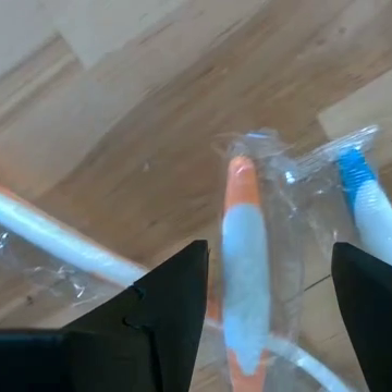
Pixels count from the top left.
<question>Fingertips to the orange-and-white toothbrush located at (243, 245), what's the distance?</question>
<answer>Roughly 0.010 m.</answer>
